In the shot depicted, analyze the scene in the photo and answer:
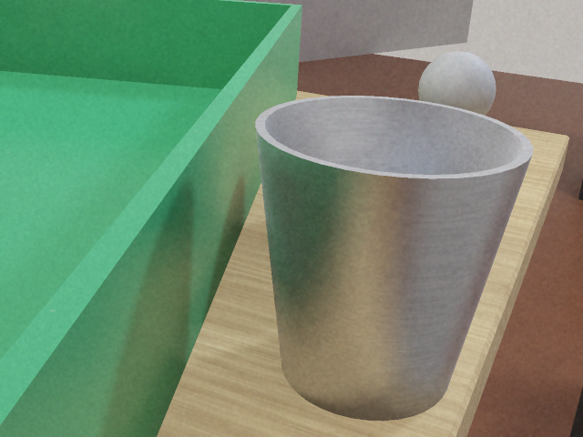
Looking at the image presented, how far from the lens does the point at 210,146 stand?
10.67 inches

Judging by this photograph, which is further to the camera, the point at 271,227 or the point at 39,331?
the point at 271,227

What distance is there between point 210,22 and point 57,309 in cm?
48.3

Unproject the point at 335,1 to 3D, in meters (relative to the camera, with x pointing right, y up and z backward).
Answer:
(0.265, 1.302, -4.451)

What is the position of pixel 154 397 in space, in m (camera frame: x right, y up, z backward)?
(-0.041, -0.053, -0.221)

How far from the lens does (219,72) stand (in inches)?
24.27

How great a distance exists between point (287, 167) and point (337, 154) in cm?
6.6

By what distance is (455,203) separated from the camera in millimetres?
201

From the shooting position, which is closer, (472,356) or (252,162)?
(472,356)

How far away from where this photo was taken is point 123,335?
182mm

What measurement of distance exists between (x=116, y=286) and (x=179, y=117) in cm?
37.7

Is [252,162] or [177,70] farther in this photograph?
[177,70]

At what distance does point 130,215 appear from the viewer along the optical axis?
197mm

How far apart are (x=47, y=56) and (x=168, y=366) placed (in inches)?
18.24

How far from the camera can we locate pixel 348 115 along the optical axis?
27.1 centimetres

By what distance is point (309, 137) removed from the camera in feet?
0.869

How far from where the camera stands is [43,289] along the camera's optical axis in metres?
0.301
